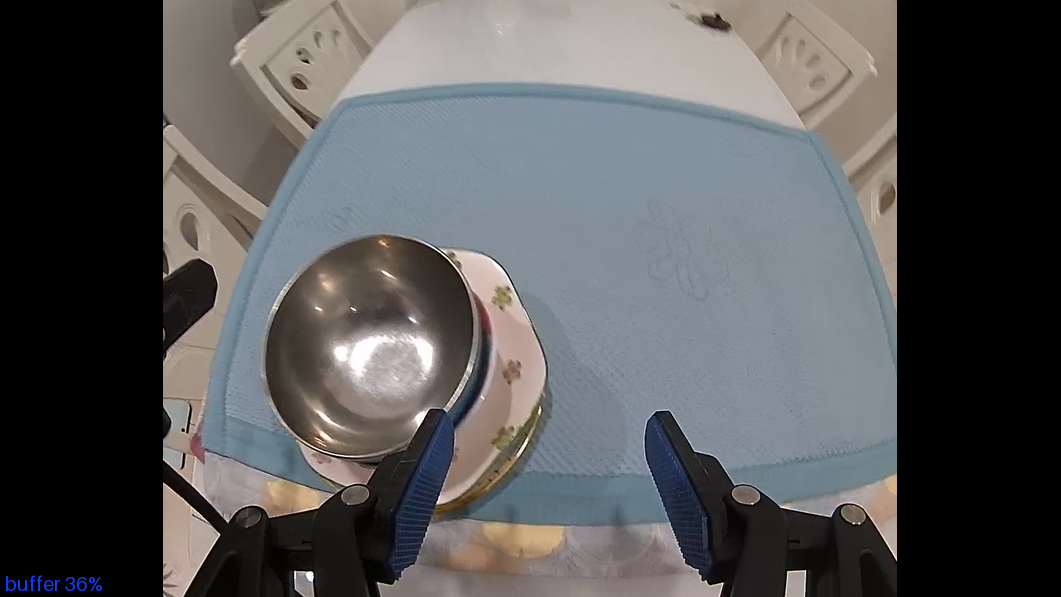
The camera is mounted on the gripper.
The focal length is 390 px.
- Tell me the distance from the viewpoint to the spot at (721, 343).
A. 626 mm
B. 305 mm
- B
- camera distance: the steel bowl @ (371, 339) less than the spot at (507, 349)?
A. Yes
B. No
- A
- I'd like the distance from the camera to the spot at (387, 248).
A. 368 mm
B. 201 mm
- B
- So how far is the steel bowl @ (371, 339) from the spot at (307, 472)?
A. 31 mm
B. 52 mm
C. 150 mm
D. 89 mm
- C
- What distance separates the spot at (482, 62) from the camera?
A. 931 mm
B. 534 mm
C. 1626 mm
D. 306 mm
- B
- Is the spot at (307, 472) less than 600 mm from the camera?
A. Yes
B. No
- A
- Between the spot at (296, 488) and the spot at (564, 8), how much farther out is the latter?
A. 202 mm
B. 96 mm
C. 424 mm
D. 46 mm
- C
